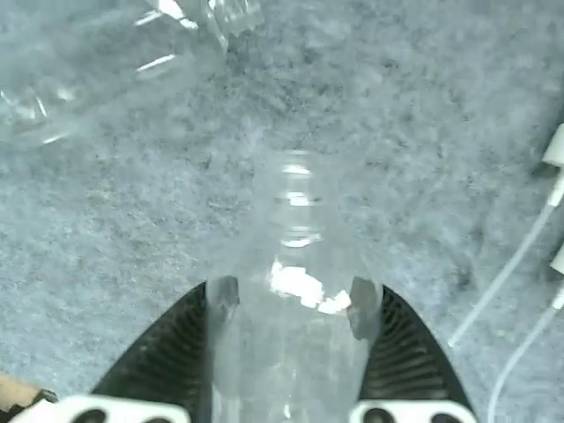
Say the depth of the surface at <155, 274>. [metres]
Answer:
0.207 metres
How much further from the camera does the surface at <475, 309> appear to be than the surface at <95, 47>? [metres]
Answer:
0.032 metres
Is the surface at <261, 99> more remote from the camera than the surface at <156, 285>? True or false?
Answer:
False
